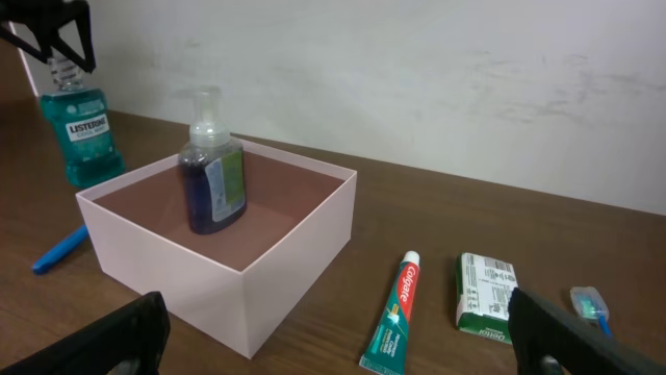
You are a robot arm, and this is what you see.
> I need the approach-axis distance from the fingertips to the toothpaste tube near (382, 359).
About 11.1 cm, forward only.
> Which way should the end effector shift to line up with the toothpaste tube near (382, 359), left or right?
From what I can see, right.
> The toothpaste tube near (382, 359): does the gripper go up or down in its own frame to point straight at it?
It's down.
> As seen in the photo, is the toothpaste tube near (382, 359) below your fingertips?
Yes.
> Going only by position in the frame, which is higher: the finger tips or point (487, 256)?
Point (487, 256) is higher in the frame.
